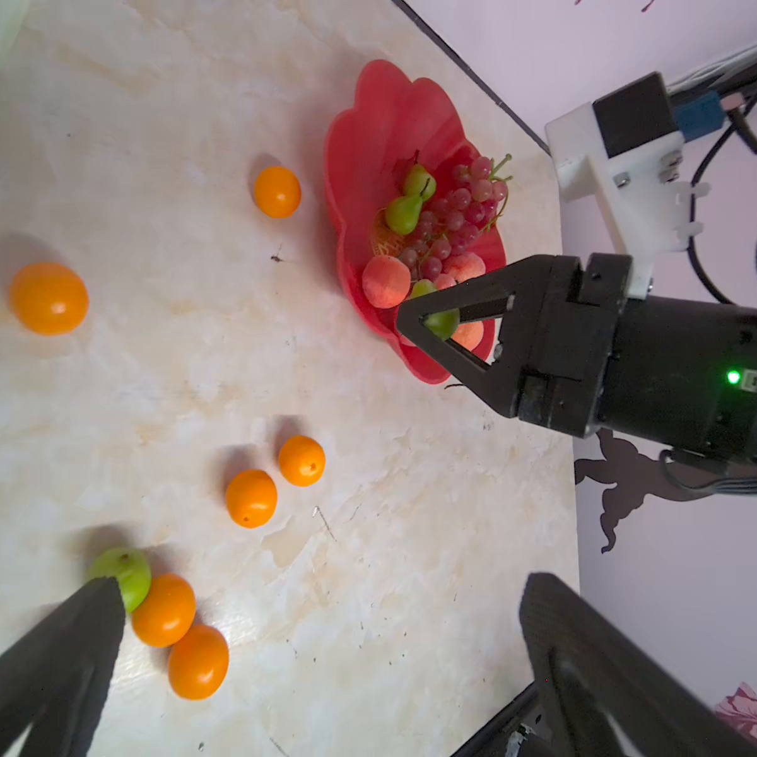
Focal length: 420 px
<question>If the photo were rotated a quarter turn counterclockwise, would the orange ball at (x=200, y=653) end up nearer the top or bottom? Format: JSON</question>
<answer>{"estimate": "bottom"}</answer>
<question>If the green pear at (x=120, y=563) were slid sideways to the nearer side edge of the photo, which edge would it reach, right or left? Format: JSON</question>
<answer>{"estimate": "left"}</answer>
